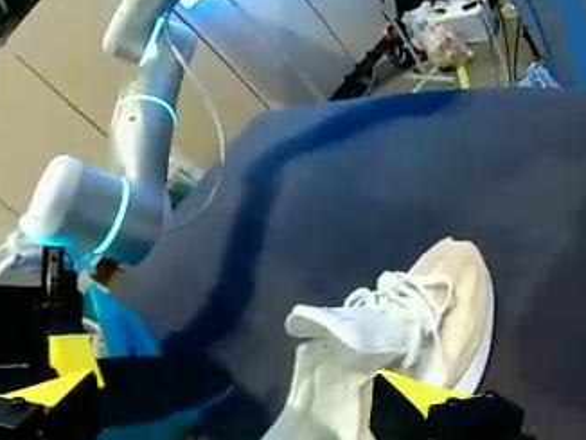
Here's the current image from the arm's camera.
Is the spot at pixel (205, 142) less than 500 centimetres out from the lens? Answer yes or no.
yes
Looking at this photo, what's the depth of the spot at pixel (355, 304) (cm)? No need to be exact. Number only.
30
what depth is the shoe seen at (385, 361) at
Answer in cm. No need to be exact. Number only.
25
What depth would a depth sensor at the camera report for the spot at pixel (234, 236) (cm)? No need to be exact. Number only.
73
I'd like the distance from the camera to the spot at pixel (455, 72). Answer in cm. No need to be exact. Number only.
206
